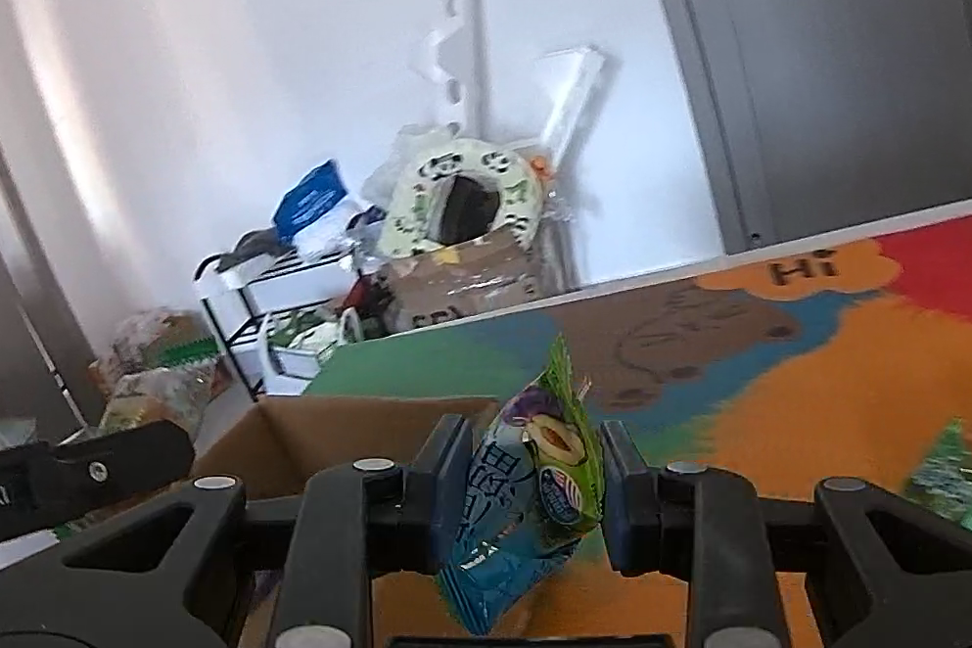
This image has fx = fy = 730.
[request] Would a stick that only spans the distance from the camera to the blue snack packet seen at (533,486) be long enough to touch the green packet seen at (951,482) from the camera?
[reply] No
[request] If a sonar at the camera pinged, whose echo would come back last, the blue snack packet seen at (533,486) or the green packet seen at (951,482)?
[reply] The green packet
[request] To make the green packet seen at (951,482)'s bounding box enclose the blue snack packet seen at (533,486) as well, do you extend it on the right or left side?
[reply] Left
[request] Should a gripper that must stay clear of the blue snack packet seen at (533,486) avoid moving right from the green packet seen at (951,482), as seen by the camera?
[reply] No
